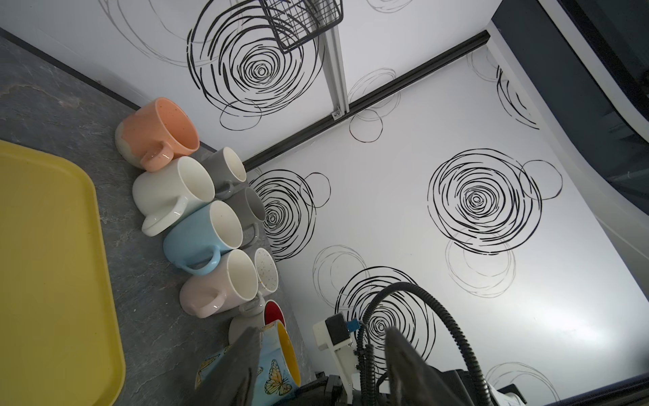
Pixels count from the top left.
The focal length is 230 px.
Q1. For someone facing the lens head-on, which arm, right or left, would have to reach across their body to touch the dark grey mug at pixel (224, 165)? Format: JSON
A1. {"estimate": "left"}

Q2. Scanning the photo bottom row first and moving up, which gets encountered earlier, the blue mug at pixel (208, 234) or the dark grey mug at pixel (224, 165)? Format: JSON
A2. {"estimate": "the blue mug"}

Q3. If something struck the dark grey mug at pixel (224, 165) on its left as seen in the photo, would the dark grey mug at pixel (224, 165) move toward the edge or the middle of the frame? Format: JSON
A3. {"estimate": "the middle"}

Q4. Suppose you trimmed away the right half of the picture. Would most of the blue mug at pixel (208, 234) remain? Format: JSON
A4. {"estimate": "yes"}

